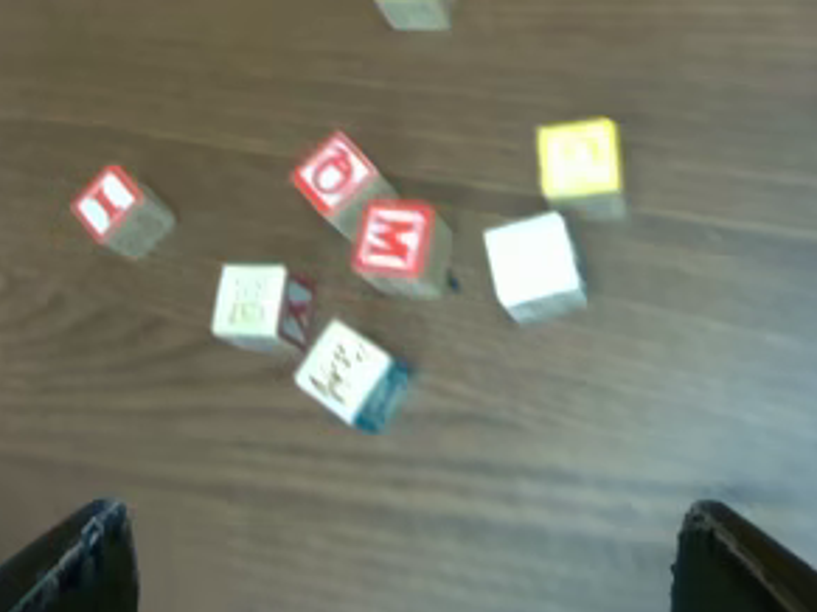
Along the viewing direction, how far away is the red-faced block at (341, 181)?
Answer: Looks like 15.1in.
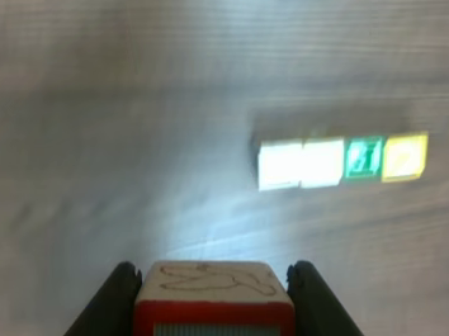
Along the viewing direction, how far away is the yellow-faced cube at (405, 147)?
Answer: Looks like 11.6in.
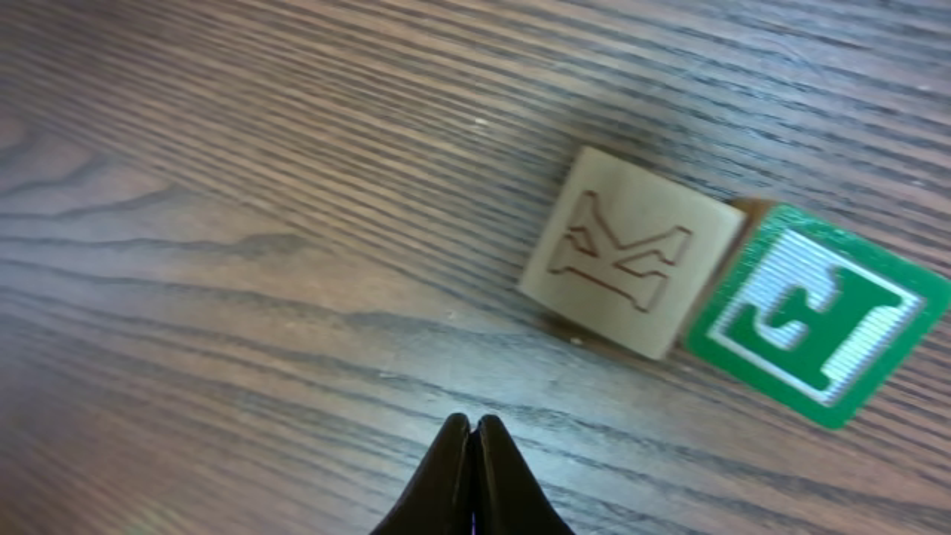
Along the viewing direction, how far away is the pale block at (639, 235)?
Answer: Looks like 3.3in.
